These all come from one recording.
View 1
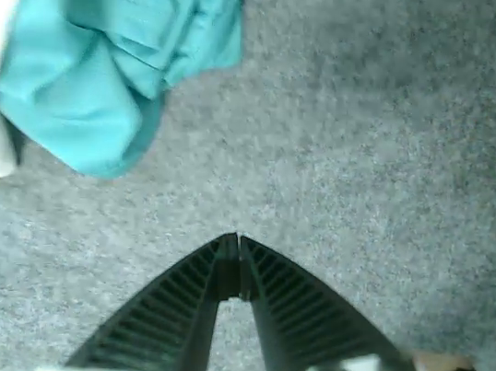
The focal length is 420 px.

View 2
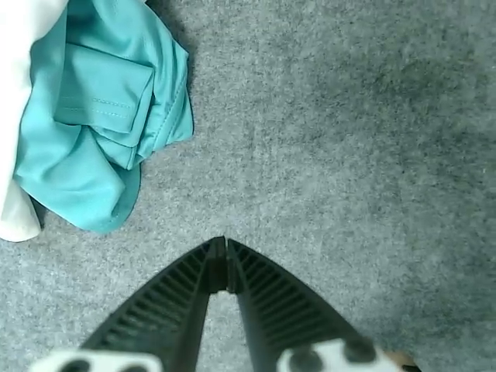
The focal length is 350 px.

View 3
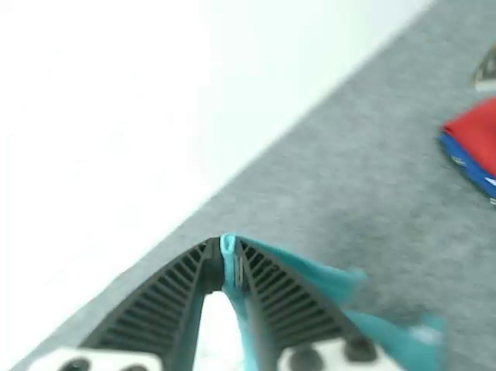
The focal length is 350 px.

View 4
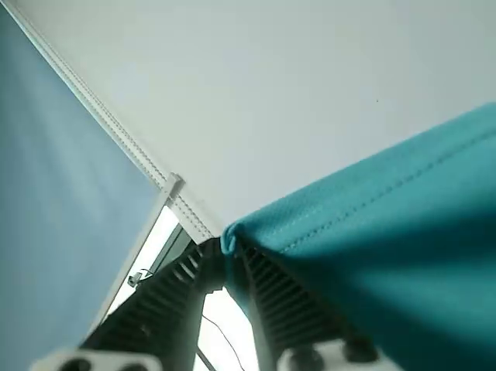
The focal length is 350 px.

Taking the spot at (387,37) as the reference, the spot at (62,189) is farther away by 35.2 cm.
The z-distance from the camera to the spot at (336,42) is 39.7 cm.
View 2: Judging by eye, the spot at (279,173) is 24.2 cm from the camera.
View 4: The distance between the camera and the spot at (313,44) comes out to 40.9 cm.
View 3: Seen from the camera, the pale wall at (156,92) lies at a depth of 43.9 cm.
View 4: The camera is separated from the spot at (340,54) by 39.3 cm.
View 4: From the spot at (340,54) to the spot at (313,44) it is 3.6 cm.
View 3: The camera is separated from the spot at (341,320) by 8.6 cm.
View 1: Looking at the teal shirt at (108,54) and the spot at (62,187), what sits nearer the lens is the teal shirt at (108,54).
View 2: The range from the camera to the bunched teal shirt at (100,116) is 21.7 cm.
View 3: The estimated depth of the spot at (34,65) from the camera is 35.9 cm.
